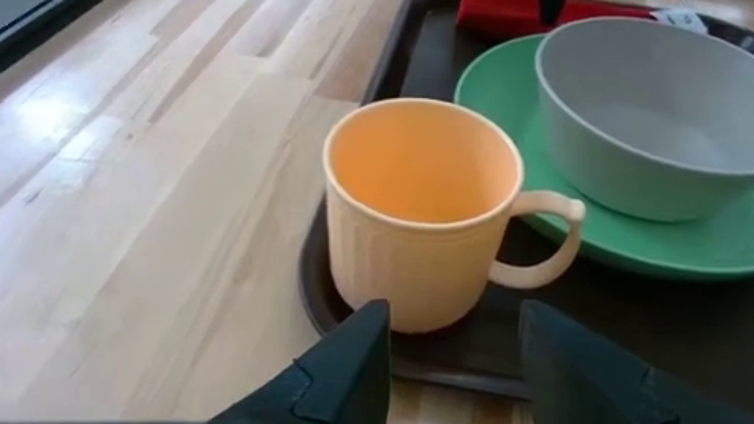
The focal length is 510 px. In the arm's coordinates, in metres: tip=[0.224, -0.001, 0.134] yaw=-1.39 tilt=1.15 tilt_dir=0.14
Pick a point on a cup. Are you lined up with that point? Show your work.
Cup: pixel (421, 209)
Spot straight below the gripper: below the image
Error right in the image ≈ 0.000 m
Error up in the image ≈ 0.149 m
Image right, in the arm's axes = (cos(yaw), sin(yaw)) = (cos(-1.39), sin(-1.39)) = (0.180, -0.984)
Image up, in the arm's axes = (-sin(yaw), cos(yaw)) = (0.984, 0.180)
Move = error right × image right + error up × image up = 0.000 × (0.180, -0.984) + 0.149 × (0.984, 0.180) = (0.147, 0.027) m
Goal = tip + move = (0.224, -0.001) + (0.147, 0.027) = (0.371, 0.026) m
Length of the move = √(0.147² + 0.027²) = 0.149 m
Lined up (within 0.02 m)? 0.149 ≥ 0.02, so no
